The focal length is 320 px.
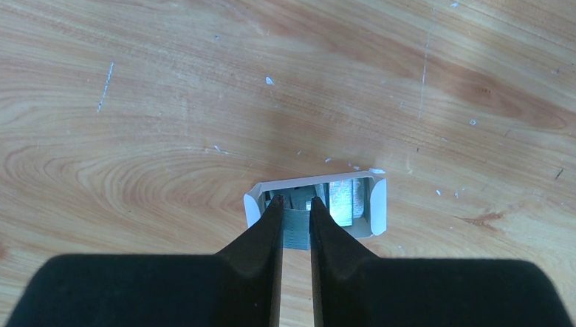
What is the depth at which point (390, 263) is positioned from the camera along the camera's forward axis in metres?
0.03

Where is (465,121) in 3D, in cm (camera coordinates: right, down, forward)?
(8.9, -2.1, 15.7)

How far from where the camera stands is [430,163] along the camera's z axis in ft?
0.54

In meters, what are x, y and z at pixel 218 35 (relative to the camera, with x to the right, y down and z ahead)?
(-0.030, -0.054, 0.137)

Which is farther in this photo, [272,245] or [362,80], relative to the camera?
[362,80]

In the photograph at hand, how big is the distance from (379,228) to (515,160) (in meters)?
0.09

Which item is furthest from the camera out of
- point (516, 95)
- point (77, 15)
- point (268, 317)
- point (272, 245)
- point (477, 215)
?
point (477, 215)

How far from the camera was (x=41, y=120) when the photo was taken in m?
0.14

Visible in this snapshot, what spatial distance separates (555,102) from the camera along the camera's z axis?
157mm

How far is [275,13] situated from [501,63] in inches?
4.33

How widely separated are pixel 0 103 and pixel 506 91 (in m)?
0.23

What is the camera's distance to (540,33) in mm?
144

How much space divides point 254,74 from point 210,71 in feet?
0.06

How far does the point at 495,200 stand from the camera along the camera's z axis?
0.17 m

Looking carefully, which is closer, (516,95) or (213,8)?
(213,8)

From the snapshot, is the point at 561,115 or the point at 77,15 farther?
the point at 561,115

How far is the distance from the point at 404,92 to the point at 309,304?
5.16 inches

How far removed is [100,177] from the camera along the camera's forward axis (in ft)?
0.51

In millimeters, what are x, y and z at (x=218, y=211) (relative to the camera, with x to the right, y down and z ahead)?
(-36, 25, 164)

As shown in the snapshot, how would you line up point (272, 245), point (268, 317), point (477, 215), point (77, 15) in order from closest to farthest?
point (268, 317)
point (272, 245)
point (77, 15)
point (477, 215)

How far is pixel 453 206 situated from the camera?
17.3 cm

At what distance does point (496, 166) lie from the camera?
166mm

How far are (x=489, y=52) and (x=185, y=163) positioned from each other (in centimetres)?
15.3
